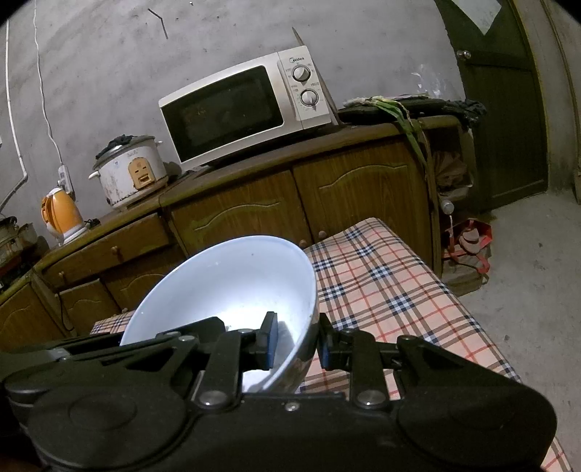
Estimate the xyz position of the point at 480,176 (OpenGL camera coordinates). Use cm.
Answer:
(113.2, 46.4, -127.6)

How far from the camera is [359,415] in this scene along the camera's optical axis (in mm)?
49

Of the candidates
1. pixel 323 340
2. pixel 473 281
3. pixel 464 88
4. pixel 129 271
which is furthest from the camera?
pixel 464 88

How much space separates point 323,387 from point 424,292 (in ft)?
0.79

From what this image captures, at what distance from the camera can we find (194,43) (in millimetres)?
882

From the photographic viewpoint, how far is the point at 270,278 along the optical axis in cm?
16.6

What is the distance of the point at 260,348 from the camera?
9.1cm

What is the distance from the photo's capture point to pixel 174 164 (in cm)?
113.1

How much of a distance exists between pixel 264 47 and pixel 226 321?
1199 mm

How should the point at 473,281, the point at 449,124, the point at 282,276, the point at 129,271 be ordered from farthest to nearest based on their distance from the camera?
the point at 473,281, the point at 129,271, the point at 449,124, the point at 282,276

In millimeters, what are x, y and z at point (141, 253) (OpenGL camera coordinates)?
(-473, 2, -768)

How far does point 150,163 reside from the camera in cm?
87.4

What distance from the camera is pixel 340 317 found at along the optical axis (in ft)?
1.53

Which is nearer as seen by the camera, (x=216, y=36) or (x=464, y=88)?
(x=216, y=36)

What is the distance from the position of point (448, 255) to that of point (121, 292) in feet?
4.24

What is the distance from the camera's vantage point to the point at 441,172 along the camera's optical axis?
2.763 feet

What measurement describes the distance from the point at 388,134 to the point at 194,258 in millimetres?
655

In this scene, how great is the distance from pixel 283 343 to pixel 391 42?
4.421 ft

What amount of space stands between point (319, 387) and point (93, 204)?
4.860 ft

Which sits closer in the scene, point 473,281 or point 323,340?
point 323,340

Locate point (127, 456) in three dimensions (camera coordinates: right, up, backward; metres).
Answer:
(-0.029, -0.036, -0.032)

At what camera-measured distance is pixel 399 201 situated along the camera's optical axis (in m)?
0.74
